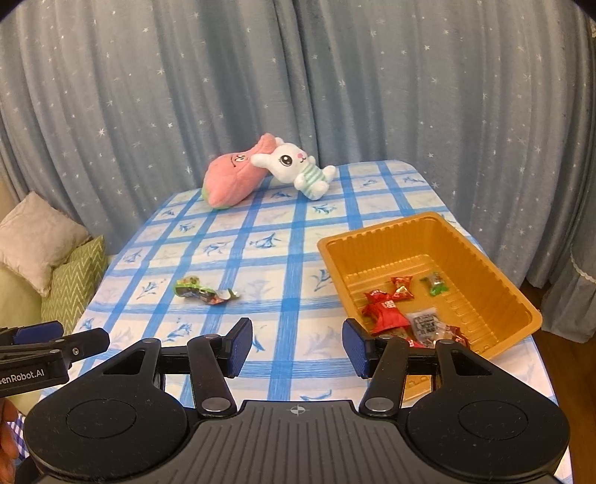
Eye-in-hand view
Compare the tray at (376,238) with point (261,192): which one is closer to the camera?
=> the tray at (376,238)
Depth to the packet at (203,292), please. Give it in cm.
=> 43.5 centimeters
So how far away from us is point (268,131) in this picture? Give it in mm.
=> 774 millimeters
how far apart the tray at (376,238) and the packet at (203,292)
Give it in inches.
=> 11.5 inches
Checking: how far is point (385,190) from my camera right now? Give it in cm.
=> 64.6 centimeters
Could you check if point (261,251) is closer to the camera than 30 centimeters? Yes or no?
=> no
